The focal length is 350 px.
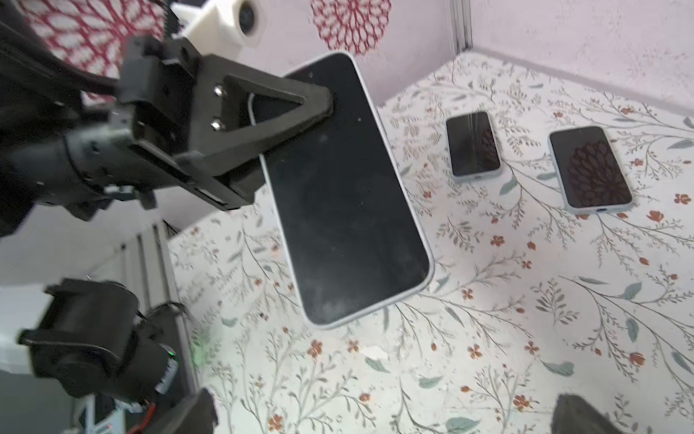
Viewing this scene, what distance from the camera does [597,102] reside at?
514mm

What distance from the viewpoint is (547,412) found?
0.291 metres

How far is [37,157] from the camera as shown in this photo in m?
0.229

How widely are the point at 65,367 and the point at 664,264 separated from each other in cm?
58.5

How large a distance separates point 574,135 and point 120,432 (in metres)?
0.669

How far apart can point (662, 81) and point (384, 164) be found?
1.876 feet

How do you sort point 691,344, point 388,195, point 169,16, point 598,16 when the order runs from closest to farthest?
point 388,195
point 169,16
point 691,344
point 598,16

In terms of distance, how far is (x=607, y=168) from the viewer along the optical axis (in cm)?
41.6

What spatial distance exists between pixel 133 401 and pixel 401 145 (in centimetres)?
49.0

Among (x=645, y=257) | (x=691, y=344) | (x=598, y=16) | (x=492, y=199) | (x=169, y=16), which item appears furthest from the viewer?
(x=598, y=16)

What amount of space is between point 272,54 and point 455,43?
434mm

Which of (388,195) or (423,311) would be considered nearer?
(388,195)

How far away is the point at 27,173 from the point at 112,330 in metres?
0.185

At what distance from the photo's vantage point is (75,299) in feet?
1.208

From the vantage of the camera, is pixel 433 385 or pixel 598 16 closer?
pixel 433 385

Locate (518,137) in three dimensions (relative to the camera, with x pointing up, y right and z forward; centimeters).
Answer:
(11.6, 26.9, 52.3)

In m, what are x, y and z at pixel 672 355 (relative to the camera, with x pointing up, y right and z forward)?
(-0.115, 0.289, 0.281)

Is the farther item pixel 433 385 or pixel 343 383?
pixel 343 383

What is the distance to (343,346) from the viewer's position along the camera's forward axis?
40.2 cm

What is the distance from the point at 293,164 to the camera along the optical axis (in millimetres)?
210

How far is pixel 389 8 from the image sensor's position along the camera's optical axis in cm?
70.3

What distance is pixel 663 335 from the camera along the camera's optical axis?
11.53 inches

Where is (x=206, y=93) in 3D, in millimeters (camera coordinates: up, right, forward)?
(66, -78, 212)
